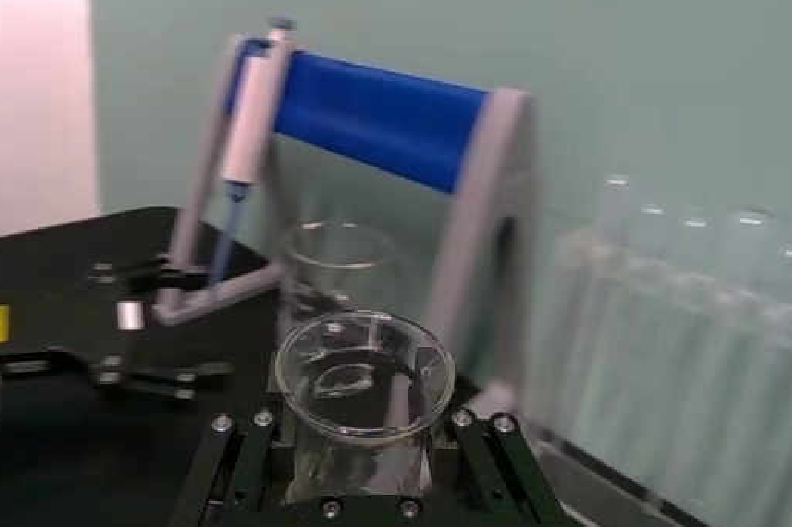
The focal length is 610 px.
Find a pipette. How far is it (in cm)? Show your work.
Pixel: (263, 76)
Edges: (225, 154), (262, 164)
Size in the image = √((262 − 225)² + (164 − 154)²) = 38 px
Actual size ≈ 3.1 cm
Depth = focal length × actual size / size in the image = 610 × 3.1 / 38 = 49.8 cm
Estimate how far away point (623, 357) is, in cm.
42.3
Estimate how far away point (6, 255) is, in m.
0.66
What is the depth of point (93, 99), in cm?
102.5
